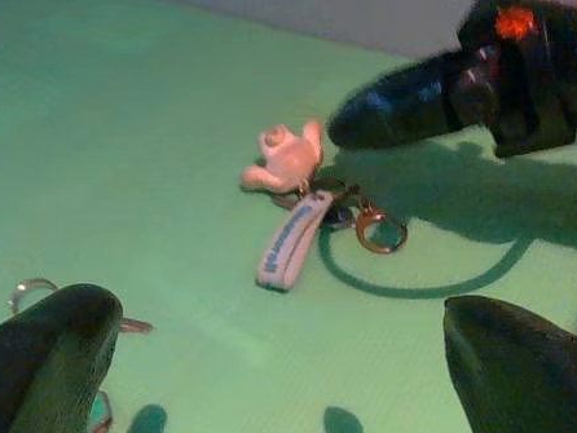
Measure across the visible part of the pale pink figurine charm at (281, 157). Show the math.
True size ≈ 3.7 cm
Edges: (280, 124), (283, 193)
Apparent size = √((283 − 280)² + (193 − 124)²) = 69 px
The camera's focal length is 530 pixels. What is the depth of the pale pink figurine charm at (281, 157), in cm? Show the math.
Depth = focal length × true size / apparent size = 530 × 3.7 / 69 = 28.4 cm
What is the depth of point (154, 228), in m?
0.266
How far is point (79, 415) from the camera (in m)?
0.085
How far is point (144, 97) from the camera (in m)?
0.349
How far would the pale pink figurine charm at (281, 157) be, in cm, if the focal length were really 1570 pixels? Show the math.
Depth = focal length × true size / apparent size = 1570 × 3.7 / 69 = 84.2 cm
